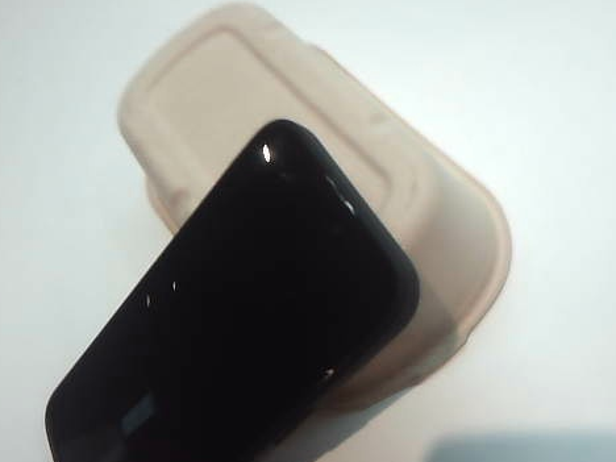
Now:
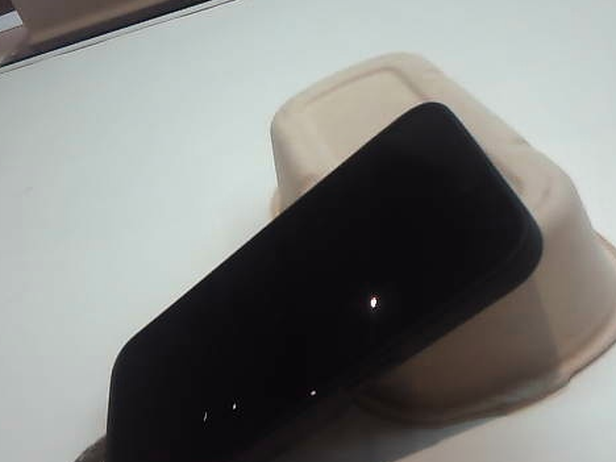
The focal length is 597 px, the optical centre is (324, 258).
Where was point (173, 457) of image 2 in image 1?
out of view
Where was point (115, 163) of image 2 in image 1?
out of view
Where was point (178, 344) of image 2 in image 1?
[102, 405]
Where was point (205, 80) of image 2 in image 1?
[22, 27]
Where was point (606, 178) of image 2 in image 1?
[468, 104]
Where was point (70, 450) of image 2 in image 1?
out of view
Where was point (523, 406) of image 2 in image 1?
[432, 371]
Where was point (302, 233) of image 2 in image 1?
[190, 279]
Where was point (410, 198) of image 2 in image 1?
[286, 239]
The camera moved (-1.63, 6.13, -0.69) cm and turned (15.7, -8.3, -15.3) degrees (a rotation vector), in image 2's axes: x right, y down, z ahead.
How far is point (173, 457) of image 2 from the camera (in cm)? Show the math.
Match in image 1: out of view, so can't triangulate
Depth: about 19.0 cm
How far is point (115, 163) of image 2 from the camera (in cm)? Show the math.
Match in image 1: out of view, so can't triangulate
Depth: about 42.1 cm
